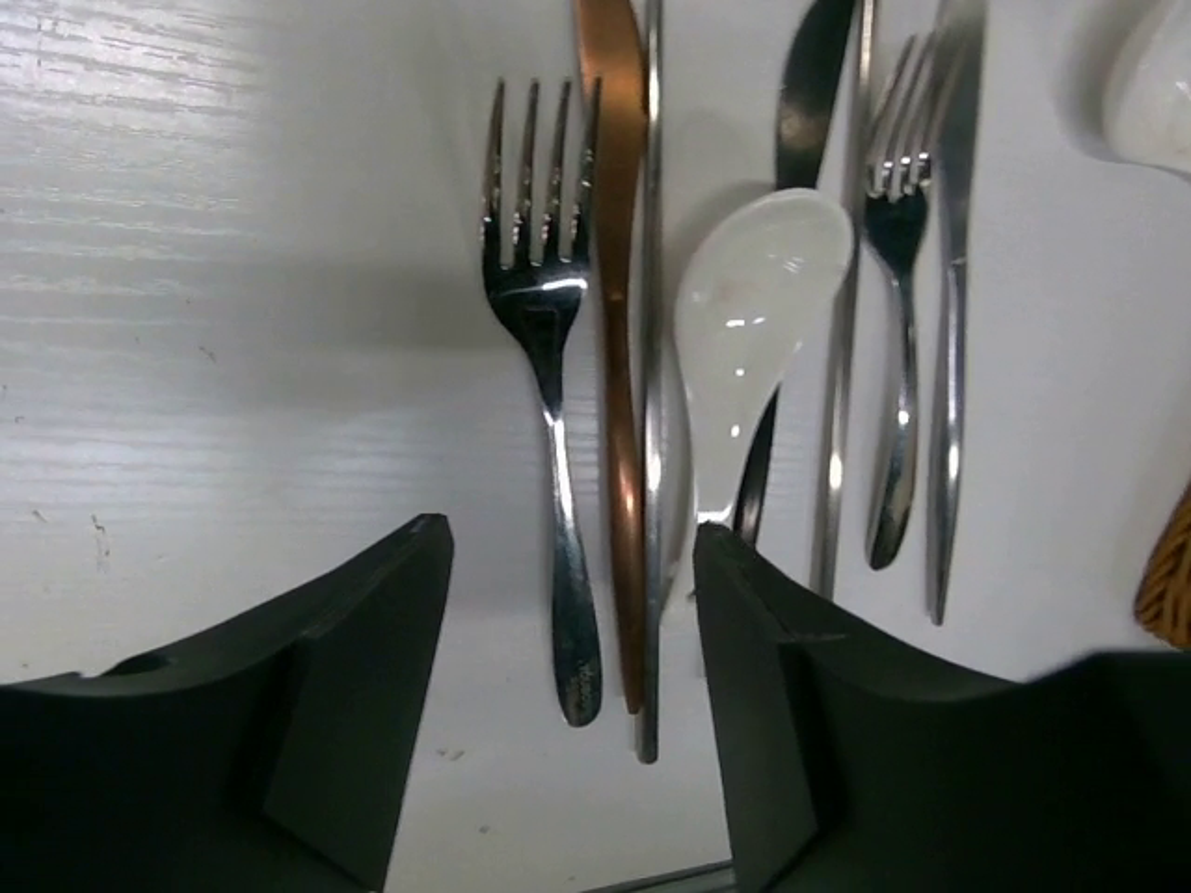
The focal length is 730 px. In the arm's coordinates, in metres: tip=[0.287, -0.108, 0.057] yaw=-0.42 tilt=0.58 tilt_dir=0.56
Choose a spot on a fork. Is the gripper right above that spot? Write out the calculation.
Fork: pixel (535, 293)
Where the gripper would land: (511, 449)
Gap right in the picture ≈ 0.006 m
Gap up in the picture ≈ 0.040 m
Picture right, in the arm's axes = (cos(yaw), sin(yaw)) = (cos(-0.42), sin(-0.42)) = (0.913, -0.408)
Picture up, in the arm's axes = (-sin(yaw), cos(yaw)) = (0.408, 0.913)
Move = gap right × picture right + gap up × picture up = 0.006 × (0.913, -0.408) + 0.040 × (0.408, 0.913) = (0.022, 0.034) m
Goal = tip + move = (0.287, -0.108) + (0.022, 0.034) = (0.309, -0.074) m
Distance to move = √(0.022² + 0.034²) = 0.040 m
Lined up (within 0.02 m)? 0.040 ≥ 0.02, so no
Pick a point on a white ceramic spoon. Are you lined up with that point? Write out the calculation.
White ceramic spoon: pixel (763, 279)
Where the gripper would land: (511, 449)
Gap right in the picture ≈ 0.058 m
Gap up in the picture ≈ 0.044 m
Picture right, in the arm's axes = (cos(yaw), sin(yaw)) = (cos(-0.42), sin(-0.42)) = (0.913, -0.408)
Picture up, in the arm's axes = (-sin(yaw), cos(yaw)) = (0.408, 0.913)
Move = gap right × picture right + gap up × picture up = 0.058 × (0.913, -0.408) + 0.044 × (0.408, 0.913) = (0.071, 0.017) m
Goal = tip + move = (0.287, -0.108) + (0.071, 0.017) = (0.358, -0.091) m
Distance to move = √(0.071² + 0.017²) = 0.073 m
Lined up (within 0.02 m)? 0.073 ≥ 0.02, so no
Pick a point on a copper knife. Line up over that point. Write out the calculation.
Copper knife: pixel (609, 38)
Where the gripper would land: (511, 449)
Gap right in the picture ≈ 0.024 m
Gap up in the picture ≈ 0.094 m
Picture right, in the arm's axes = (cos(yaw), sin(yaw)) = (cos(-0.42), sin(-0.42)) = (0.913, -0.408)
Picture up, in the arm's axes = (-sin(yaw), cos(yaw)) = (0.408, 0.913)
Move = gap right × picture right + gap up × picture up = 0.024 × (0.913, -0.408) + 0.094 × (0.408, 0.913) = (0.060, 0.076) m
Goal = tip + move = (0.287, -0.108) + (0.060, 0.076) = (0.347, -0.032) m
Distance to move = √(0.060² + 0.076²) = 0.097 m
Lined up to begin with (within 0.02 m)? 0.097 ≥ 0.02, so no
